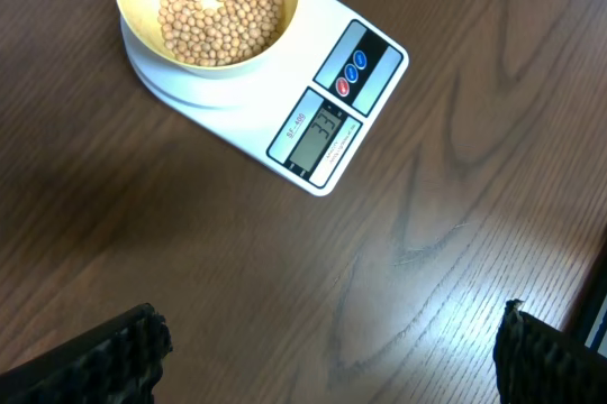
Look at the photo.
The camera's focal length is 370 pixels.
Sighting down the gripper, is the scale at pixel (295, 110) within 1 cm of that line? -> No.
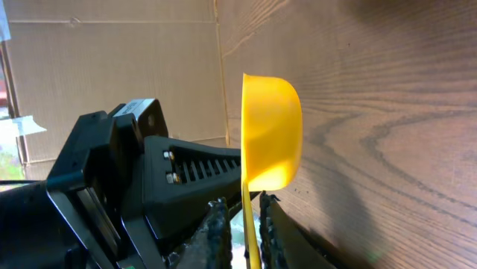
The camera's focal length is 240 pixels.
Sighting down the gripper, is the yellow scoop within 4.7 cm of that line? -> Yes.
